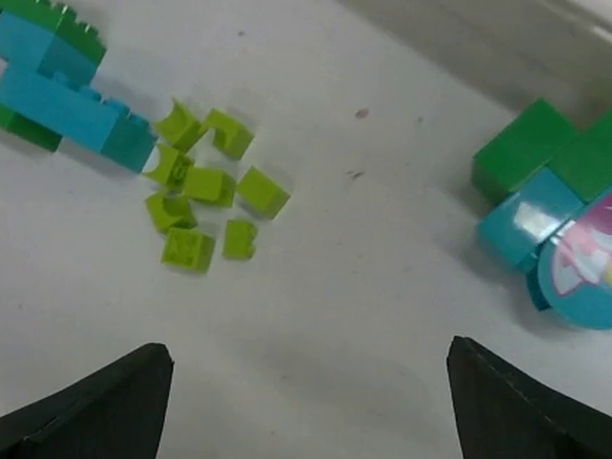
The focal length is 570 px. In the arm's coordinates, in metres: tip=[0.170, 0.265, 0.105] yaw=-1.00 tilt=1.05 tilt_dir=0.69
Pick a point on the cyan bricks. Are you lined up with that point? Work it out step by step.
Cyan bricks: at (53, 82)
Going straight down, the gripper lands at: (360, 359)
Offset right in the image ≈ -0.122 m
Offset up in the image ≈ 0.117 m
Image right, in the arm's axes = (cos(yaw), sin(yaw)) = (cos(-1.00), sin(-1.00)) = (0.540, -0.841)
Image up, in the arm's axes = (-sin(yaw), cos(yaw)) = (0.841, 0.540)
Move = offset right · image right + offset up · image up = -0.122 · (0.540, -0.841) + 0.117 · (0.841, 0.540) = (0.033, 0.166) m
Target = tip + move = (0.170, 0.265) + (0.033, 0.166) = (0.203, 0.431) m
Length of the move = √(0.033² + 0.166²) = 0.169 m
Lined up (within 0.02 m)? 0.169 ≥ 0.02, so no
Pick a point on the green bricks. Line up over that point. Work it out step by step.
Green bricks: at (12, 0)
Going straight down, the gripper lands at: (360, 359)
Offset right in the image ≈ -0.146 m
Offset up in the image ≈ 0.158 m
Image right, in the arm's axes = (cos(yaw), sin(yaw)) = (cos(-1.00), sin(-1.00)) = (0.540, -0.841)
Image up, in the arm's axes = (-sin(yaw), cos(yaw)) = (0.841, 0.540)
Move = offset right · image right + offset up · image up = -0.146 · (0.540, -0.841) + 0.158 · (0.841, 0.540) = (0.054, 0.208) m
Target = tip + move = (0.170, 0.265) + (0.054, 0.208) = (0.224, 0.473) m
Length of the move = √(0.054² + 0.208²) = 0.215 m
Lined up already (within 0.02 m)? 0.215 ≥ 0.02, so no
